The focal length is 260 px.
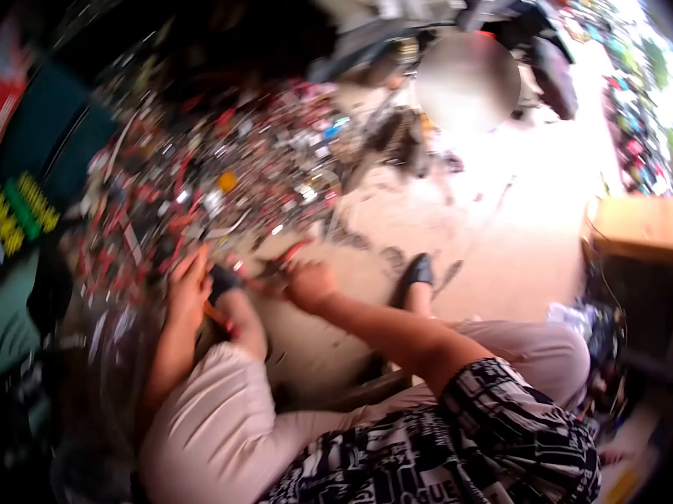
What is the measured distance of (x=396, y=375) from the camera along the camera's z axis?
505 mm

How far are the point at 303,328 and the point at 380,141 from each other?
0.461 meters

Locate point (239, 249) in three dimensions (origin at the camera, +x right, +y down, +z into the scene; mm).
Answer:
(-200, -5, 513)

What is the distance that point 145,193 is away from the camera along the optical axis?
0.408 m

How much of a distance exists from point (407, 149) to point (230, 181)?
396 mm

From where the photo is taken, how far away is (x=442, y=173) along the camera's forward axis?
608mm

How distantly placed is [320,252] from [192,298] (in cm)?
27.5

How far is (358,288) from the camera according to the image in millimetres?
584

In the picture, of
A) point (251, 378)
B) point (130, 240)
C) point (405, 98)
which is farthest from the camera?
point (405, 98)

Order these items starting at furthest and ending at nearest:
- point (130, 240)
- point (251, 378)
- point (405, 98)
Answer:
point (405, 98)
point (130, 240)
point (251, 378)

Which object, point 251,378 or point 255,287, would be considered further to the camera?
point 255,287

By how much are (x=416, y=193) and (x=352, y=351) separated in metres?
0.420

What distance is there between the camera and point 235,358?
1.061 feet

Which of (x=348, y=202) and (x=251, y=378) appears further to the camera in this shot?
(x=348, y=202)

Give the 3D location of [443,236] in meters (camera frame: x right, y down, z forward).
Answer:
(0.283, -0.039, 0.647)

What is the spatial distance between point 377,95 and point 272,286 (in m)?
0.501

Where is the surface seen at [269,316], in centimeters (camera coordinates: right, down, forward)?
(-14.9, 14.6, 55.8)

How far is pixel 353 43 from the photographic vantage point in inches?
11.67

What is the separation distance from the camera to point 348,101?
0.527 meters

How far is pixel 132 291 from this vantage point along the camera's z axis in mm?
439

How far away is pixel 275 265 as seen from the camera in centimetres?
52.4

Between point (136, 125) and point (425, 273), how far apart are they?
0.752 meters
